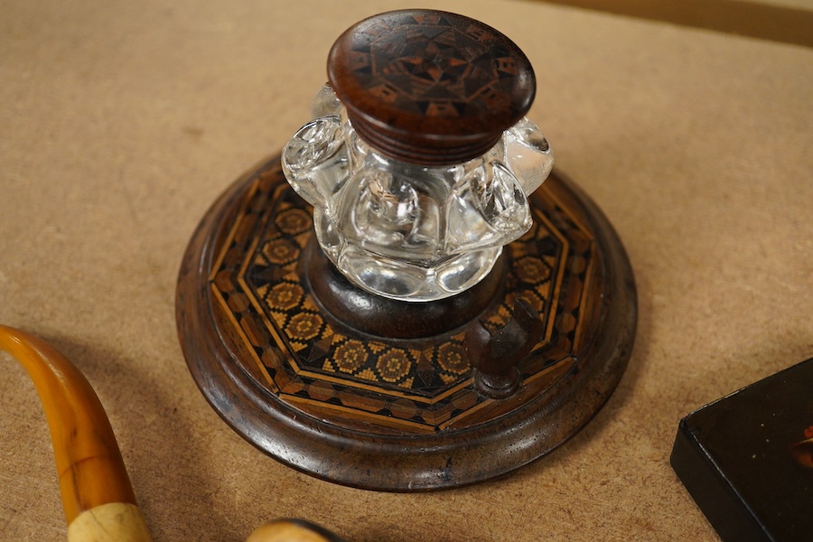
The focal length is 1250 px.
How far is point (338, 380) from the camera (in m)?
0.38
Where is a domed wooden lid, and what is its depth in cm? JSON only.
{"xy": [429, 84], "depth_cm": 33.3}
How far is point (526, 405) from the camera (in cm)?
37.1
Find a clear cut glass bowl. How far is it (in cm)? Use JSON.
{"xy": [412, 204], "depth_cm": 35.9}
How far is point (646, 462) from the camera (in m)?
0.39
